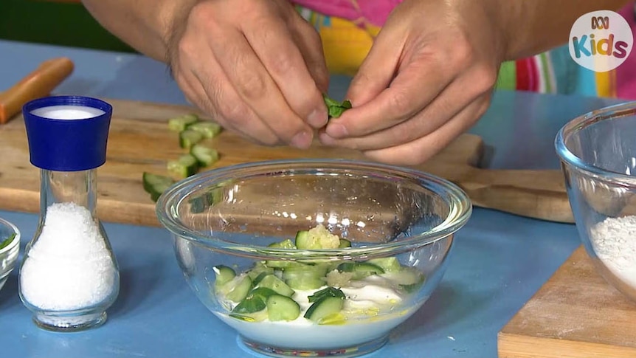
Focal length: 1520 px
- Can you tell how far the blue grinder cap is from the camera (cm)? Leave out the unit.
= 91.5
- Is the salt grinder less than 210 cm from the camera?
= yes
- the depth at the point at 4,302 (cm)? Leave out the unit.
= 99.9
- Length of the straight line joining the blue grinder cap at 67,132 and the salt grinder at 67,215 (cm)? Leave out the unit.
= 6.0
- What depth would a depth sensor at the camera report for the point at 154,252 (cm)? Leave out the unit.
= 109.7
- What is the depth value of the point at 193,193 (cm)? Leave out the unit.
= 100.4
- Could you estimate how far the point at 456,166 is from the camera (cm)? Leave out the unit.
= 127.0
